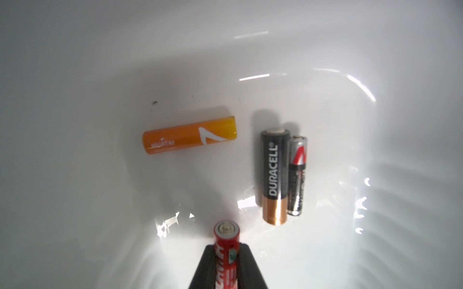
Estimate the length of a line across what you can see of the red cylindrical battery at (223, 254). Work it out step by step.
Physical size ≈ 1.1 cm
Edge pixels: (216, 254), (237, 254)
Size in pixels = 237 − 216 = 21 px
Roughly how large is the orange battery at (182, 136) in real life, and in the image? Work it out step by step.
Physical size ≈ 4.4 cm
Edge pixels: (143, 143), (235, 127)
Size in pixels = √((235 − 143)² + (143 − 127)²) = 93 px
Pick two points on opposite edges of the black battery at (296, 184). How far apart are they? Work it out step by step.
Physical size ≈ 4.1 cm
Edge pixels: (296, 215), (298, 135)
Size in pixels = √((298 − 296)² + (215 − 135)²) = 80 px
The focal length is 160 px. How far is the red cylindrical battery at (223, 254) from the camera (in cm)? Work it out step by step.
Depth = focal length × physical size ÷ size in pixels = 160 × 1.1 ÷ 21 = 8.4 cm
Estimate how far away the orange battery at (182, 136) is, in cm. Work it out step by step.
Depth = focal length × physical size ÷ size in pixels = 160 × 4.4 ÷ 93 = 7.6 cm
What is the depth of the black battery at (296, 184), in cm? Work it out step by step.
Depth = focal length × physical size ÷ size in pixels = 160 × 4.1 ÷ 80 = 8.2 cm
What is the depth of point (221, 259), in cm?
8.1
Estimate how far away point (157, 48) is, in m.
0.07
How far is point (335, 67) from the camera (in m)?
0.07
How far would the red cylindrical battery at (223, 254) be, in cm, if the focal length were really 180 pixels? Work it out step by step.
Depth = focal length × physical size ÷ size in pixels = 180 × 1.1 ÷ 21 = 9.4 cm
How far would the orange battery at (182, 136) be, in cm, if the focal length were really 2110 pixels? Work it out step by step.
Depth = focal length × physical size ÷ size in pixels = 2110 × 4.4 ÷ 93 = 99.8 cm
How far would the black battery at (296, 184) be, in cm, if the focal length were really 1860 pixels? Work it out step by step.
Depth = focal length × physical size ÷ size in pixels = 1860 × 4.1 ÷ 80 = 95.3 cm
